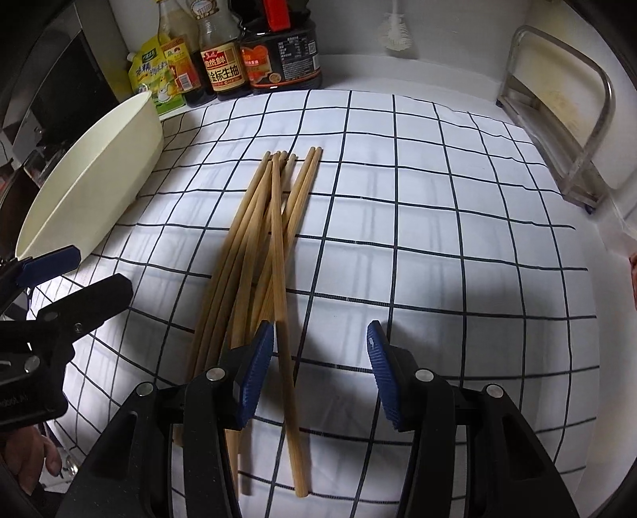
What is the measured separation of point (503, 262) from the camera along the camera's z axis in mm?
135

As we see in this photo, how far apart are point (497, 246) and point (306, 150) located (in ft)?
0.583

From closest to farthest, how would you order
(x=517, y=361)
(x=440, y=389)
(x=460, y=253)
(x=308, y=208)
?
(x=440, y=389), (x=517, y=361), (x=460, y=253), (x=308, y=208)

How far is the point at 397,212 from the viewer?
16.4 cm

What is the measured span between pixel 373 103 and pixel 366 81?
0.125 m

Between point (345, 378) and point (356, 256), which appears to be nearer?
point (345, 378)

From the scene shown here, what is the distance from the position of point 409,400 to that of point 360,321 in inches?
2.72

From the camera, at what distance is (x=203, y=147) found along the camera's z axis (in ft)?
0.752

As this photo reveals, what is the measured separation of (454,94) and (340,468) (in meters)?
0.449

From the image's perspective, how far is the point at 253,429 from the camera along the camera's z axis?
11.2cm

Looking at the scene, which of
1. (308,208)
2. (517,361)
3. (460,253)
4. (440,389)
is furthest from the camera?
(308,208)

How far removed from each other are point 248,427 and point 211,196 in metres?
0.179

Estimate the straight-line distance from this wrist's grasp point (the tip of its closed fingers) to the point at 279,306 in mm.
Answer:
31

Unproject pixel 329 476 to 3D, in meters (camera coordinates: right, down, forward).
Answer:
(0.005, 0.110, 0.097)

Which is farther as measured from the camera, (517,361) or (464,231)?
(464,231)

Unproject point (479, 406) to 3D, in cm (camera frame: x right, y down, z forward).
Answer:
(5.5, 4.6, 6.1)

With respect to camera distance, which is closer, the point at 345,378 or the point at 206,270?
the point at 345,378

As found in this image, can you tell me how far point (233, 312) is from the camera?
14.1cm

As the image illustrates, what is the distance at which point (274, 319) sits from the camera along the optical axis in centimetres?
13.9

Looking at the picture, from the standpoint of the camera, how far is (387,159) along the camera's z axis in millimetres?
186

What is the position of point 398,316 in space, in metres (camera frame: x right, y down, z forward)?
(0.045, 0.025, 0.134)

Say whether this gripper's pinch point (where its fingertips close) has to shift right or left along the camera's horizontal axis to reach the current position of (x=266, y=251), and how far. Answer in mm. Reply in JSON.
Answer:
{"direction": "left", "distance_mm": 36}

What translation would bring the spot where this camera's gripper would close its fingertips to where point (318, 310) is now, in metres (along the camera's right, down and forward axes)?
(-0.002, -0.015, 0.011)

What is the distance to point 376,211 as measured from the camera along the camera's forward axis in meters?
0.166

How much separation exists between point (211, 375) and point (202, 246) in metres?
0.120

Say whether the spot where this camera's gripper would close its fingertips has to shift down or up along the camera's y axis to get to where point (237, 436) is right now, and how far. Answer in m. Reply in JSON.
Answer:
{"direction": "down", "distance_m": 0.055}

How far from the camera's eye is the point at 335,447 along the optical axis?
0.105m
